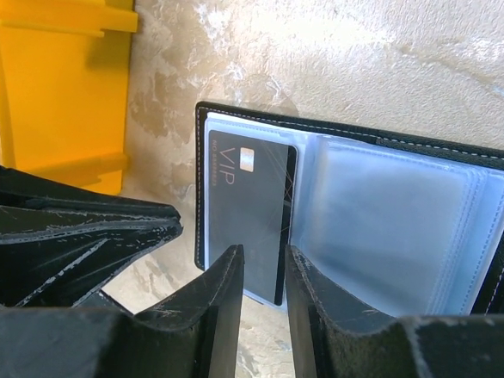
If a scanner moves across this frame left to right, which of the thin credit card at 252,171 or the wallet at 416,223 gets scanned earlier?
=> the thin credit card
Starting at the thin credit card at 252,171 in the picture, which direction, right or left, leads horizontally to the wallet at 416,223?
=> right
